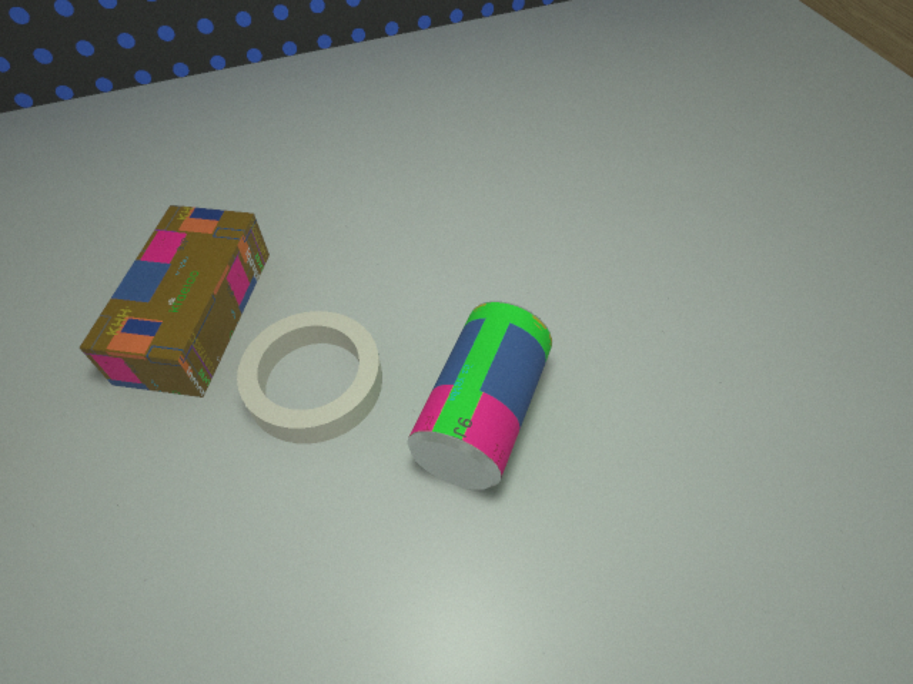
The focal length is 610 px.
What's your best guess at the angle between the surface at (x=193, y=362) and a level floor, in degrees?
90

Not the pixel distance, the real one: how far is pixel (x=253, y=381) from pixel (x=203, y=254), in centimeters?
12

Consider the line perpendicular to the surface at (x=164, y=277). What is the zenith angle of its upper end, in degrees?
0

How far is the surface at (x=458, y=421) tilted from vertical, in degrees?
89

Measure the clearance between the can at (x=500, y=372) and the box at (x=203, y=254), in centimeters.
17

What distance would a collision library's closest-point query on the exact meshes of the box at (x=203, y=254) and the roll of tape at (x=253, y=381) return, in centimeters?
3

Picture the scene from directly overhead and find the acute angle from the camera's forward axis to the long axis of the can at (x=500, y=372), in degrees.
23

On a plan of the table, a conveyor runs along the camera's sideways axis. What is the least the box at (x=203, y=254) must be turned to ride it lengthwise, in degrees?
81

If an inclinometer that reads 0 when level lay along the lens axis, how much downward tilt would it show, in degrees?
54

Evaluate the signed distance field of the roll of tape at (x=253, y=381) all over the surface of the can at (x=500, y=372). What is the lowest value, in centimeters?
5

